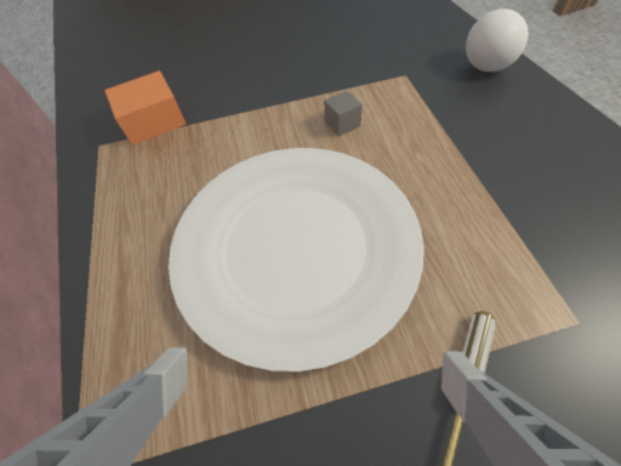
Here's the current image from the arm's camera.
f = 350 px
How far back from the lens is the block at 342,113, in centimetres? 38.0 centimetres
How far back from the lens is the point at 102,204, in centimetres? 37.3 centimetres
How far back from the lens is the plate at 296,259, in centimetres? 31.9 centimetres
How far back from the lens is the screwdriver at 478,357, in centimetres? 25.4 centimetres
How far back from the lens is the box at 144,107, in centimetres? 39.1 centimetres
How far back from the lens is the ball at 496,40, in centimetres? 40.3 centimetres
